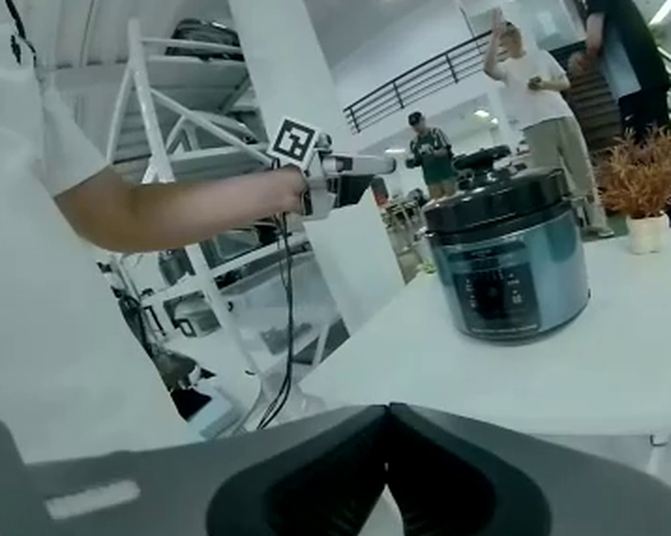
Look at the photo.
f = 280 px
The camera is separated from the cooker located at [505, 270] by 12 in.
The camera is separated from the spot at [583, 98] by 118 in.
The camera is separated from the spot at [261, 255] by 43 in.
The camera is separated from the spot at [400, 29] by 204 in.
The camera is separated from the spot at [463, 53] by 191 in.
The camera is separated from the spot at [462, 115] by 220 in.
